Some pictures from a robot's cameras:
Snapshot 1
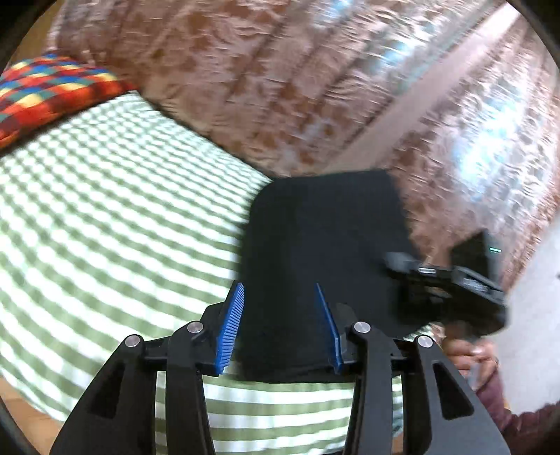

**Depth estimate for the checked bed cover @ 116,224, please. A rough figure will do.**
0.20 m

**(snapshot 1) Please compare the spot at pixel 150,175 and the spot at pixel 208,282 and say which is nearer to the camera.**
the spot at pixel 208,282

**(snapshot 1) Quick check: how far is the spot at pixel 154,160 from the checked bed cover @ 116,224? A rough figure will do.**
0.16 m

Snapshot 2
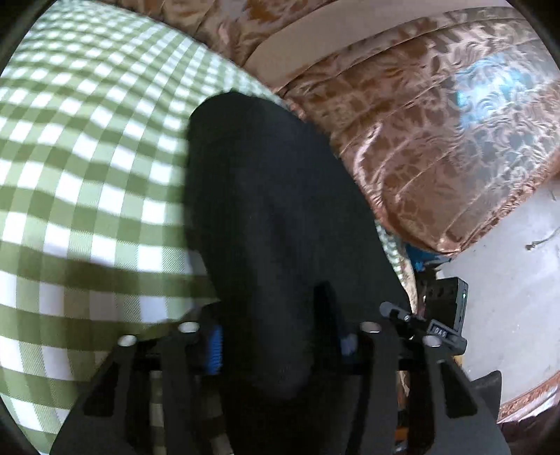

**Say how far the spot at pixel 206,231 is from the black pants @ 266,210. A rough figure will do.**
0.03 m

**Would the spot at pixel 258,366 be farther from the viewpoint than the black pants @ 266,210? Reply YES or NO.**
NO

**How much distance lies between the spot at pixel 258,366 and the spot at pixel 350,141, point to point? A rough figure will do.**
0.52 m

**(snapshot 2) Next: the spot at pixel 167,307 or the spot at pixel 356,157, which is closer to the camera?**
the spot at pixel 167,307

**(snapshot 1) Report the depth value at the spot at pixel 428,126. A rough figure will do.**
0.41 m

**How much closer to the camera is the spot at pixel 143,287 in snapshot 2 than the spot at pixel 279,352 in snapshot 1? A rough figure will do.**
0.08 m

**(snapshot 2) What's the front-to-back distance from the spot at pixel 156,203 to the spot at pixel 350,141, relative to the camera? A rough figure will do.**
0.36 m

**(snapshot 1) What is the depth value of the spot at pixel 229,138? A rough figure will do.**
0.49 m

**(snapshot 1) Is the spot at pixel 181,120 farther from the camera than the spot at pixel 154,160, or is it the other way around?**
the spot at pixel 181,120

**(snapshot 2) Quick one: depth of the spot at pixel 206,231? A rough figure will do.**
0.11 m

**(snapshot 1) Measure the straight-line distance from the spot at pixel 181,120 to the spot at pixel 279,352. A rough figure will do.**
0.54 m

